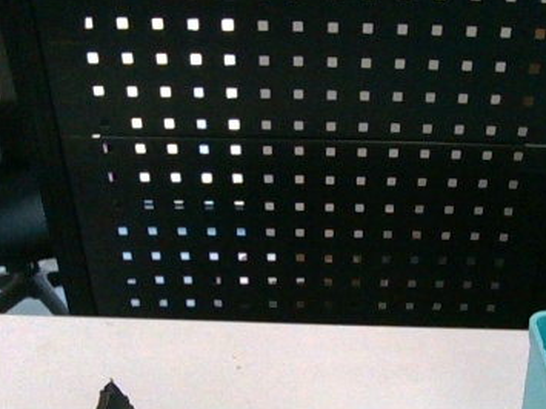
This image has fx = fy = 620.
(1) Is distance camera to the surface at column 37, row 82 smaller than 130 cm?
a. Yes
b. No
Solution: a
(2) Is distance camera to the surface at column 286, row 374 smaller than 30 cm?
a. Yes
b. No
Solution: b
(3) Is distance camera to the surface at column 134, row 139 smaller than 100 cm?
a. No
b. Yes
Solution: b
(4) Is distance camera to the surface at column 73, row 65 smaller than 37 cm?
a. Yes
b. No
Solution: b
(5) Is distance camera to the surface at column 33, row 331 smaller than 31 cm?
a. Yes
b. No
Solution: b
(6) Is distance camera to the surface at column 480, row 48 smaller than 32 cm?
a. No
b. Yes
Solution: a
